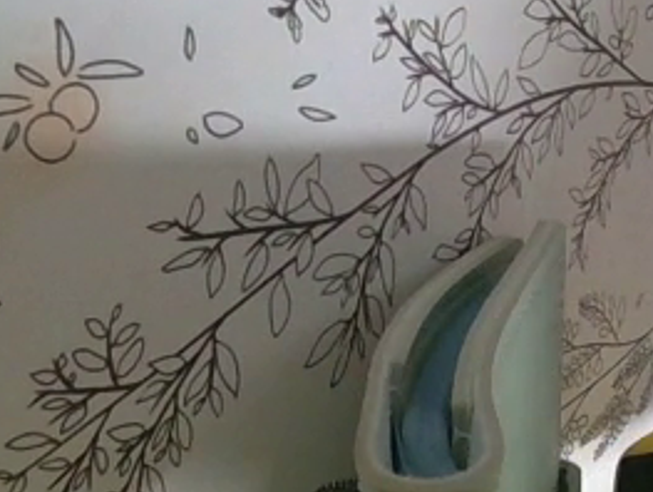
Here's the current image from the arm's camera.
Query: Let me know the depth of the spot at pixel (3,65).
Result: 92 mm
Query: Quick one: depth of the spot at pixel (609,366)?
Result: 177 mm
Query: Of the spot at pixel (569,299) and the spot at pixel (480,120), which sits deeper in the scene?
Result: the spot at pixel (569,299)
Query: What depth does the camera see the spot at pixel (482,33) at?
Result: 137 mm
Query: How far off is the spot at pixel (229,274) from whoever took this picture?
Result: 113 mm
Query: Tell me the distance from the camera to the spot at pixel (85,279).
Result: 101 mm
